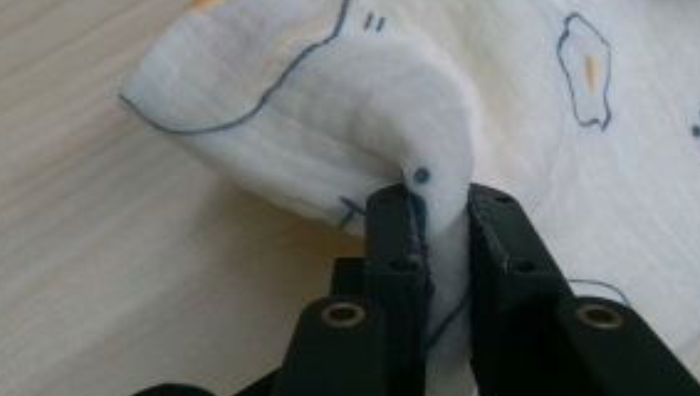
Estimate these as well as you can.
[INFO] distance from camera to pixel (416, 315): 7.8 cm
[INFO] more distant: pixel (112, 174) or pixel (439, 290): pixel (112, 174)
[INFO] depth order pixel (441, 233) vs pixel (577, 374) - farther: pixel (441, 233)
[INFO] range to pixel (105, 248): 15.8 cm
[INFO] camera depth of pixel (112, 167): 16.7 cm
